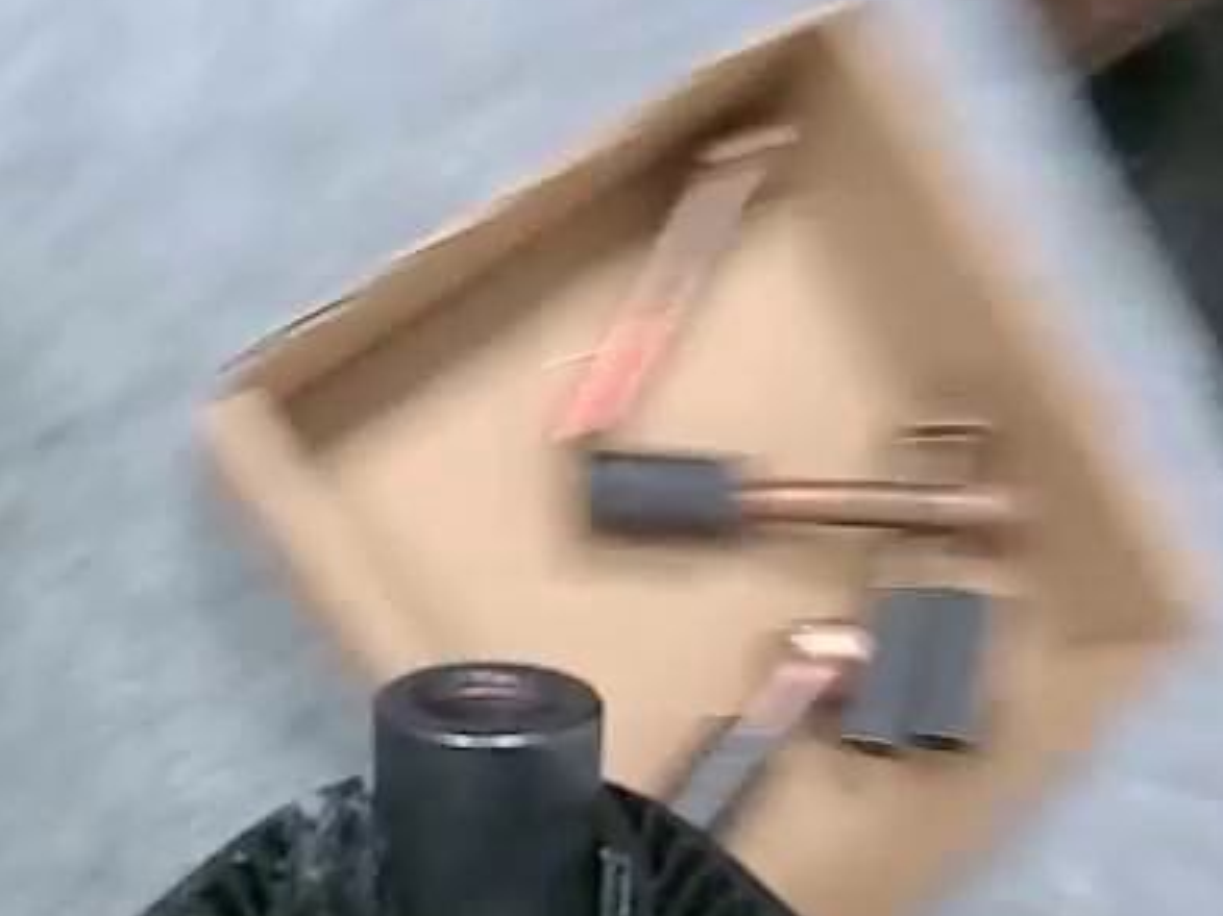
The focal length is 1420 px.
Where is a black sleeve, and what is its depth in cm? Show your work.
Location: (489, 895)
Edge pixels: (376, 897), (598, 897)
Size in pixels = 598 − 376 = 222 px
True size ≈ 2.0 cm
Distance = focal length × true size / size in pixels = 1420 × 2.0 / 222 = 12.8 cm
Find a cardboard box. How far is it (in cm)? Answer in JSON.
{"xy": [295, 495], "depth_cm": 25.0}
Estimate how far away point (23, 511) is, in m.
0.260
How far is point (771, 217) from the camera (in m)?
0.316
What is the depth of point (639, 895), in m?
0.120
